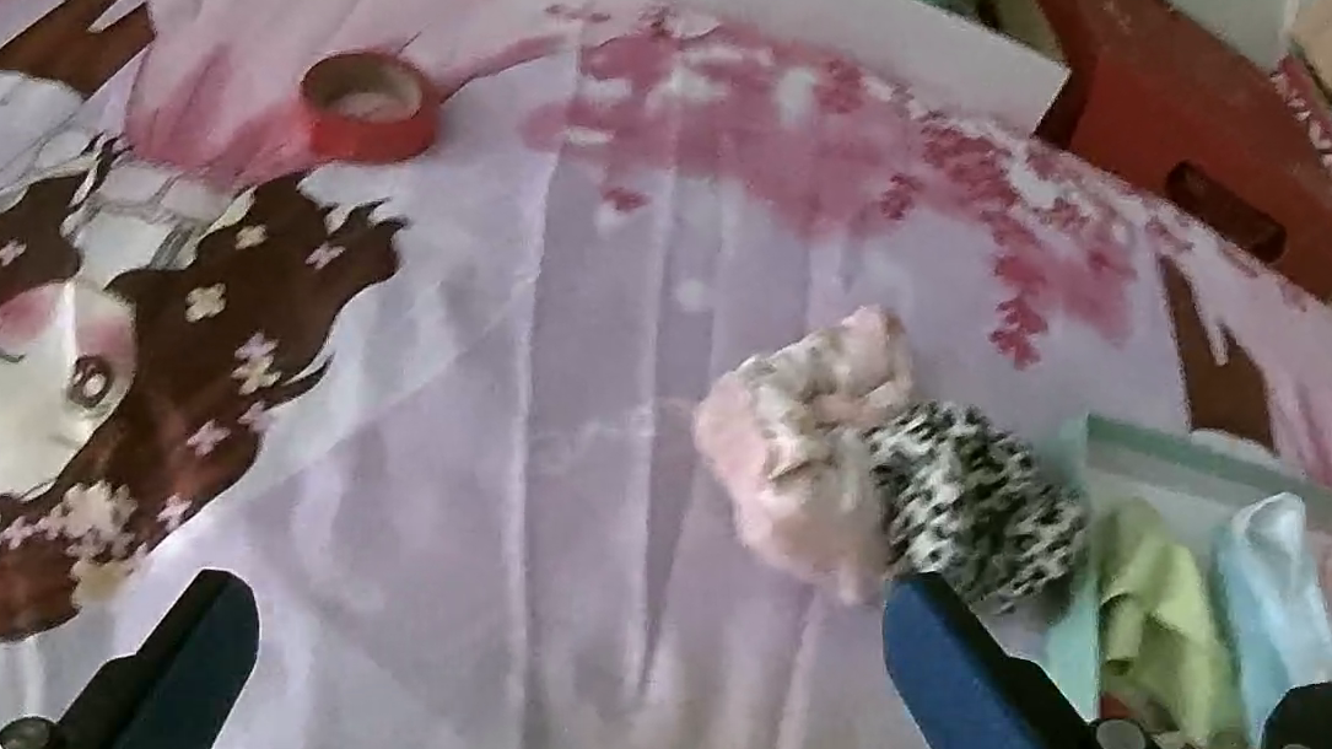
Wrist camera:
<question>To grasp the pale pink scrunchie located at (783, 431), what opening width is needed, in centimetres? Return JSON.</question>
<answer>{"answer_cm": 4.9}</answer>
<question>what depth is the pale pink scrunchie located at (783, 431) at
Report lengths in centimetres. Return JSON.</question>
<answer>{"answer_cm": 18.9}</answer>
